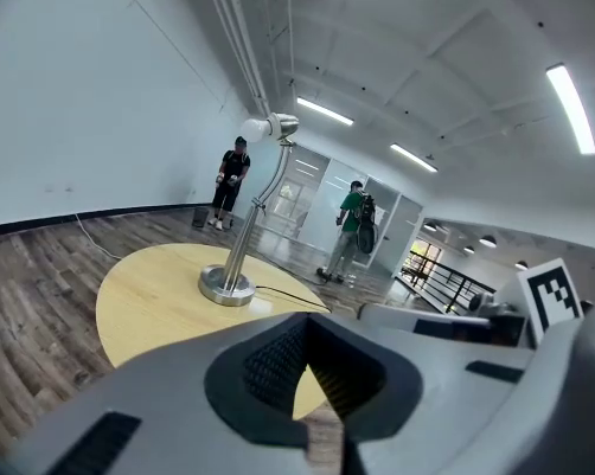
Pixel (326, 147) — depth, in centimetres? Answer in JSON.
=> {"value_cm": 436}
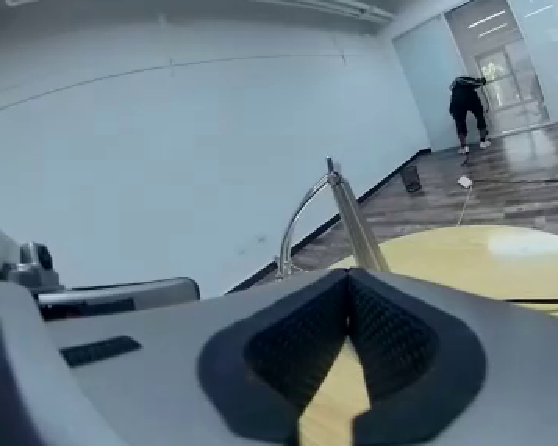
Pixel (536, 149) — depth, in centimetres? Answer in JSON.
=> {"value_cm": 162}
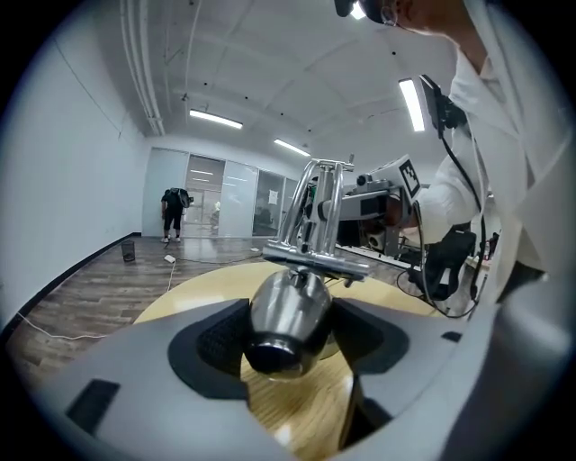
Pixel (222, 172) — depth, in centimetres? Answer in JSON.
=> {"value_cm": 375}
